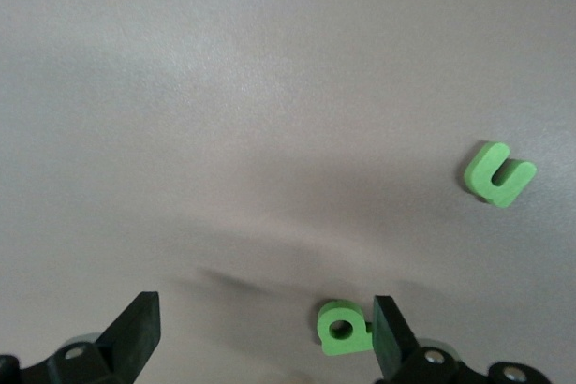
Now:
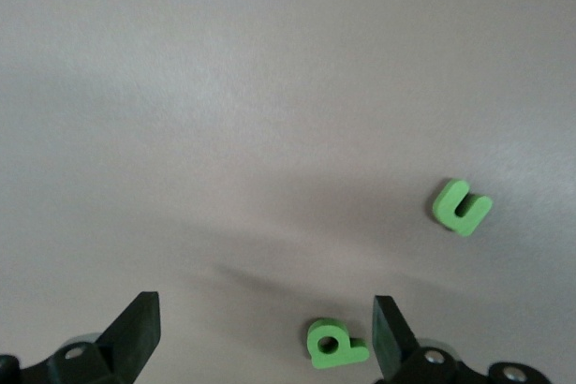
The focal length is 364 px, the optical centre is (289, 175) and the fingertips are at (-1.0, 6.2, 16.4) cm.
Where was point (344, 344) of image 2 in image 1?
[359, 329]
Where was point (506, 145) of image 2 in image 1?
[554, 102]
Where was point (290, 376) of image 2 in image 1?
[298, 362]
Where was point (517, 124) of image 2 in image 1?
[569, 76]
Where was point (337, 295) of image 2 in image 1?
[352, 275]
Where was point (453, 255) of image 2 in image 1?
[486, 231]
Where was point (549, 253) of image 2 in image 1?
out of view
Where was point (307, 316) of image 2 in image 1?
[317, 298]
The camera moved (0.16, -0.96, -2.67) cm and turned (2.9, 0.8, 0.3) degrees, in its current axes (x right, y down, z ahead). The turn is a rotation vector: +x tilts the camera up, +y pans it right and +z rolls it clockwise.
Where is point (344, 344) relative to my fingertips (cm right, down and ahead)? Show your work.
In image 1: (359, 329)
Lens distortion: small
With the camera's turn undone = (359, 329) rotated by (-2.9, -0.8, -0.3) degrees = (356, 350)
Disparity in x = 356 − 344 = 12 px
Pixels from centre = 356 − 289 = 67 px
Depth = (focal length × move right − pixels from centre × move ahead) ÷ disparity = (364 × 0.16 − 67 × (-2.67)) ÷ 12 = (58.24 − (-178.89)) ÷ 12 = 237.13 ÷ 12 = 19.8 cm
Right of the camera = (x − centre x) × depth ÷ focal length = (344 − 289) × 19.8 ÷ 364 = 3.0 cm
Down from the camera = (y − centre y) × depth ÷ focal length = (344 − 175) × 19.8 ÷ 364 = 9.2 cm
From the fingertips = (right, down, depth) − fingertips = (3.0, 9.2, 19.8) − (-1.0, 6.2, 16.4) = (4.0, 3.0, 3.4) cm
If I closed now, would that point be between the fingertips? no
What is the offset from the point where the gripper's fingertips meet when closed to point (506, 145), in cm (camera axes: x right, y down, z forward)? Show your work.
In image 1: (554, 102)
Lens distortion: small
With the camera's turn undone = (554, 102) rotated by (-2.9, -0.8, -0.3) degrees = (544, 120)
Disparity in x = 544 − 506 = 38 px
Pixels from centre = 544 − 289 = 255 px
Depth = (focal length × move right − pixels from centre × move ahead) ÷ disparity = (364 × 0.16 − 255 × (-2.67)) ÷ 38 = (58.24 − (-680.85)) ÷ 38 = 739.09 ÷ 38 = 19.4 cm
Right of the camera = (x − centre x) × depth ÷ focal length = (506 − 289) × 19.4 ÷ 364 = 11.6 cm
Down from the camera = (y − centre y) × depth ÷ focal length = (145 − 175) × 19.4 ÷ 364 = -1.6 cm
From the fingertips = (right, down, depth) − fingertips = (11.6, -1.6, 19.4) − (-1.0, 6.2, 16.4) = (12.6, -7.8, 3.0) cm
If I closed now, would that point be between the fingertips? no
